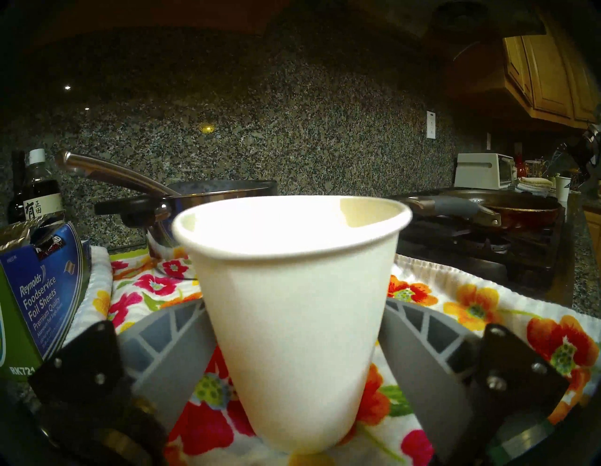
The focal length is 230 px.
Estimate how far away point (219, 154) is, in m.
0.49
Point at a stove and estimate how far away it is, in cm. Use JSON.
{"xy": [518, 259], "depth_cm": 20.5}
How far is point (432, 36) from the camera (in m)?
0.74
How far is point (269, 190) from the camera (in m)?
0.31
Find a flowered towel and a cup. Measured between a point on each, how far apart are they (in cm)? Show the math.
Flowered towel: at (211, 432), depth: about 9.4 cm
Cup: at (320, 322), depth: about 6.3 cm
Gap across the image: about 8.7 cm
Depth gap = 9.4 - 6.3 = 3.1 cm
Straight-line distance = sqrt(gap across the image^2 + depth gap^2) = sqrt(8.7^2 + 3.1^2) = 9.2 cm
